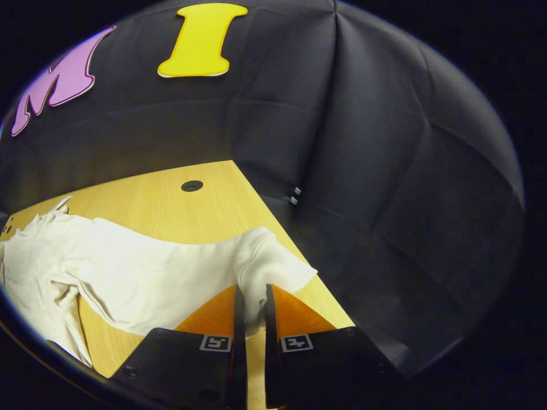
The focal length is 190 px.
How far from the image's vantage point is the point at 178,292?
0.163m

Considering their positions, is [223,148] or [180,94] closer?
[180,94]

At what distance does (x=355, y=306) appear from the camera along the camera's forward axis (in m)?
0.520

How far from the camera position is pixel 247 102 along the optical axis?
0.435m

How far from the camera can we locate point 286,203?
2.362 ft

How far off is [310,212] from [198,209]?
40.0 centimetres

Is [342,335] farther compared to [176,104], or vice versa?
[176,104]

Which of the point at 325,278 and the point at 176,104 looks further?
the point at 325,278

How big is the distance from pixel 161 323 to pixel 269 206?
0.604 metres

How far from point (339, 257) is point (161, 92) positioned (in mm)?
739

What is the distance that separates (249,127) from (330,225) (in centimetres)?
42.6

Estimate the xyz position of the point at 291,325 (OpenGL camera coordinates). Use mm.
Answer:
(12, -71, -76)

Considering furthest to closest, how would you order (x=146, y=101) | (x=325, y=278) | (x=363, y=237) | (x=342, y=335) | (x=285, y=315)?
(x=325, y=278) → (x=363, y=237) → (x=146, y=101) → (x=285, y=315) → (x=342, y=335)

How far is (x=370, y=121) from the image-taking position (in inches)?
15.16

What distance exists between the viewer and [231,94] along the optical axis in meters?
0.394

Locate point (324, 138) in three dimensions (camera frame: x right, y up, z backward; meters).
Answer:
(0.161, 0.230, -0.519)

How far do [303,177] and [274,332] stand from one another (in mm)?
615

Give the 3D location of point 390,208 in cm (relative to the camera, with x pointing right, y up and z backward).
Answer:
(30.9, -0.8, -41.3)

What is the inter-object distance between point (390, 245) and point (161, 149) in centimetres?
70.1

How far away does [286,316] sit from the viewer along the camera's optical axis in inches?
3.37

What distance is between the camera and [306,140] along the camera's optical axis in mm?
569

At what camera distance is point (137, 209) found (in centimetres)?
32.1

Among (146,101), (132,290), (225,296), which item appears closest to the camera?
(225,296)
